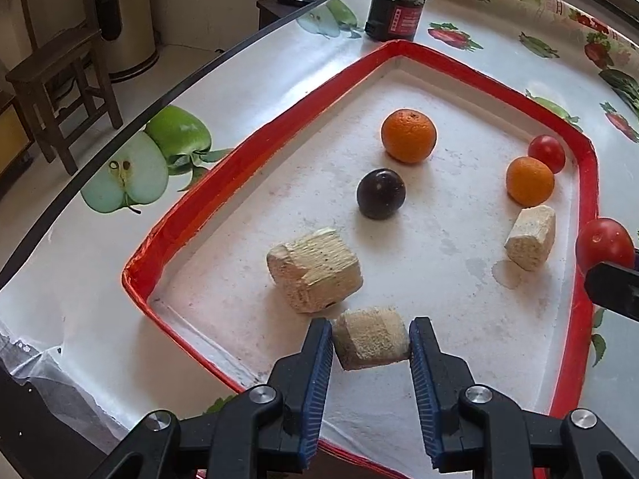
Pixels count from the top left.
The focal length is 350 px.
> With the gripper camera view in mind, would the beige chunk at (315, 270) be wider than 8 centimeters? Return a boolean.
False
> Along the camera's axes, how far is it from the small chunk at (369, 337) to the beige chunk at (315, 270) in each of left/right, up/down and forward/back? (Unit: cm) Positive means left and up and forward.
[2.1, 1.9, 2.8]
